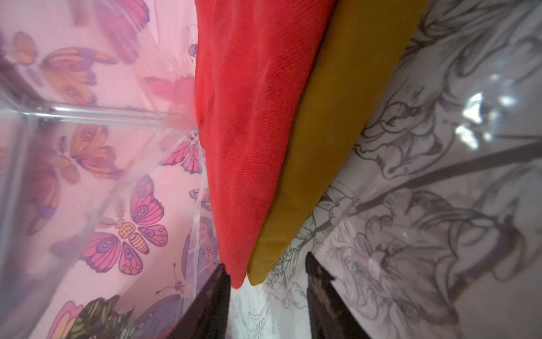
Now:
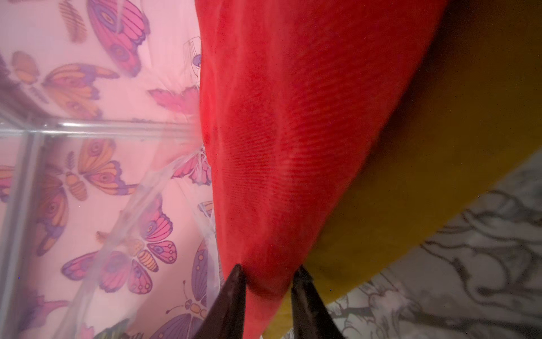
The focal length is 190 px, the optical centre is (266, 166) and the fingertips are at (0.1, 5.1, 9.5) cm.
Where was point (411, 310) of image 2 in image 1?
[355, 206]
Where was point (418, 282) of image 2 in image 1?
[358, 183]
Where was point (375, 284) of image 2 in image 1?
[332, 199]
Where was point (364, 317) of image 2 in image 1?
[326, 229]
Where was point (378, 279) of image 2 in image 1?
[333, 192]
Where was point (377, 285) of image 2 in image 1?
[334, 199]
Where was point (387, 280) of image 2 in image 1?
[338, 191]
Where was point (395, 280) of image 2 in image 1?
[344, 189]
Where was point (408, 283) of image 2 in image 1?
[352, 187]
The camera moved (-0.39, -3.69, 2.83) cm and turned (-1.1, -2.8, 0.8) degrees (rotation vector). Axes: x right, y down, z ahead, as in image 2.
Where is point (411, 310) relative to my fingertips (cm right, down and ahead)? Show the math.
In image 1: (355, 206)
Lens distortion: small
Corrected for the turn = (355, 206) rotated by (1.1, 2.8, -0.8) degrees = (367, 202)
Parallax in y = 202 - 310 = -108 px
Pixels from centre = 202 - 166 = 36 px
Depth = (focal length * move down - pixels from centre * move ahead) / parallax = (190 * (-3.69) - 36 * 2.83) / (-108) = (-701.1 - 101.88) / (-108) = -802.98 / (-108) = 7.4 cm
Right of the camera ≈ 5.7 cm
Down from the camera ≈ 5.3 cm
Offset = (right, down, depth) - fingertips = (5.7, 5.3, 7.4) - (0.1, 5.1, 9.5) = (5.6, 0.2, -2.1) cm
Would closing now pinch that exact spot? no
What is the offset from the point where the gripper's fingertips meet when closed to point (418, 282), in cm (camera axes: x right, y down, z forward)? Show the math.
In image 1: (358, 183)
Lens distortion: small
Corrected for the turn = (358, 183) rotated by (1.1, 2.8, -0.8) degrees = (370, 178)
Parallax in y = 178 - 282 = -104 px
Pixels from centre = 178 - 166 = 12 px
Depth = (focal length * move down - pixels from centre * move ahead) / parallax = (190 * (-3.69) - 12 * 2.83) / (-104) = (-701.1 - 33.96) / (-104) = -735.06 / (-104) = 7.1 cm
Right of the camera ≈ 5.7 cm
Down from the camera ≈ 4.0 cm
Offset = (right, down, depth) - fingertips = (5.7, 4.0, 7.1) - (0.1, 5.1, 9.5) = (5.6, -1.1, -2.4) cm
Would closing now pinch that exact spot? no
